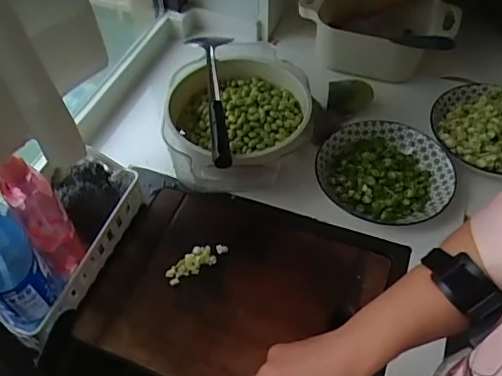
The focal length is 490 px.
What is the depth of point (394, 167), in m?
0.730
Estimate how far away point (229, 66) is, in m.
0.704
